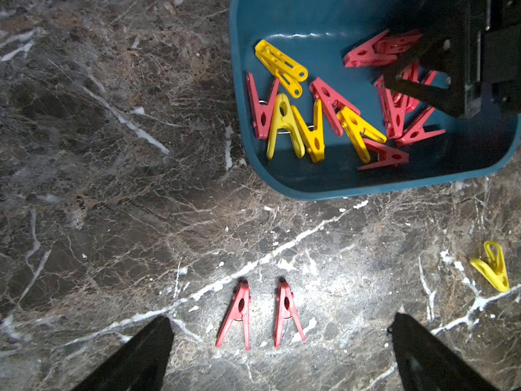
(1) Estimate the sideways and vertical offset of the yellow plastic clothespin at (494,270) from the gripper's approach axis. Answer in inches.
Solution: 10 inches to the right / 4 inches down
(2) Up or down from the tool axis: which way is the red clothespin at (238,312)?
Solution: down
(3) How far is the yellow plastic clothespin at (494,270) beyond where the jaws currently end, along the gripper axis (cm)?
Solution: 14 centimeters
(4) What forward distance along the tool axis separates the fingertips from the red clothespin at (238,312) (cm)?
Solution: 8 centimeters
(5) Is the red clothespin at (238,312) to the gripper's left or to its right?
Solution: left
